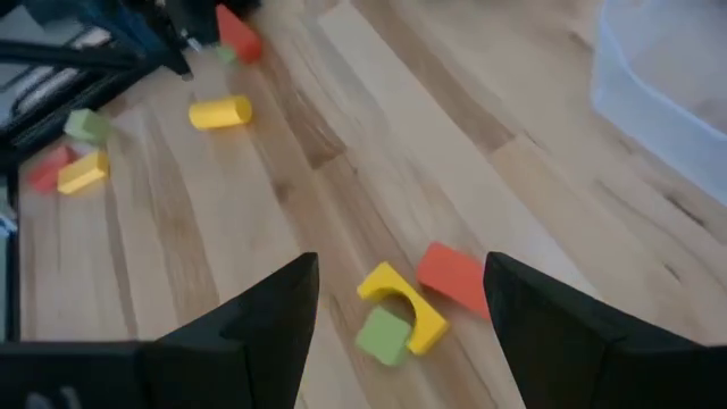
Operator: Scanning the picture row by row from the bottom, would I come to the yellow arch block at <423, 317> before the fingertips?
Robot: Yes.
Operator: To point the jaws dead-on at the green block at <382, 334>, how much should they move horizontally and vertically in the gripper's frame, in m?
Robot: Left: 0.001 m, then down: 0.112 m.
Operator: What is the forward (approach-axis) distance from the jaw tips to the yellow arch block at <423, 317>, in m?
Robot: 0.109 m.
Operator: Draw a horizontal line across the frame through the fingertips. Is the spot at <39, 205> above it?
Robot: Yes.
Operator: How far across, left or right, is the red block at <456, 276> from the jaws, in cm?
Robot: Right: 4.9 cm.
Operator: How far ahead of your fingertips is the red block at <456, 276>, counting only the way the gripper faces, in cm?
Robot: 12.2 cm.
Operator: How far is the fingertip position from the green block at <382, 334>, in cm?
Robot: 15.6 cm.
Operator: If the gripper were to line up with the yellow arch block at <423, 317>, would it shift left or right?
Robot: Right.
